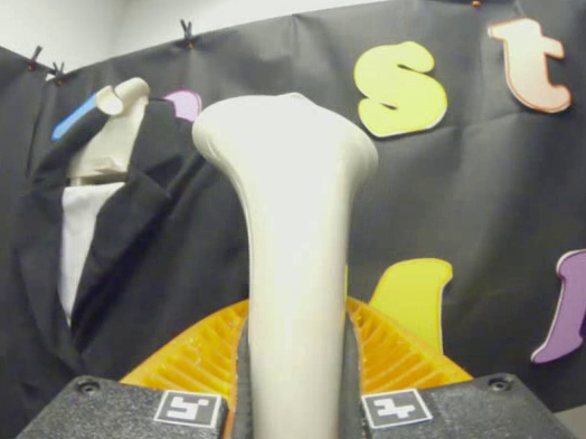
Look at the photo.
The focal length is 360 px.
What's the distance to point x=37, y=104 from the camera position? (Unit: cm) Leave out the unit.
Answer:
95.3
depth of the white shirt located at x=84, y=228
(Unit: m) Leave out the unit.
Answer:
0.342
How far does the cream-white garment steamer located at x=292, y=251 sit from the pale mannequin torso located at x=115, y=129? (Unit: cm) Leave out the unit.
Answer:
35.8
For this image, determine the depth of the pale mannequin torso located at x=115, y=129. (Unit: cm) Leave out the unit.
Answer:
38.1
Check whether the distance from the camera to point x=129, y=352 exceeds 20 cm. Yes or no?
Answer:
yes
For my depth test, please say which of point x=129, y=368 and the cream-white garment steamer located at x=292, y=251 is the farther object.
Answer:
point x=129, y=368
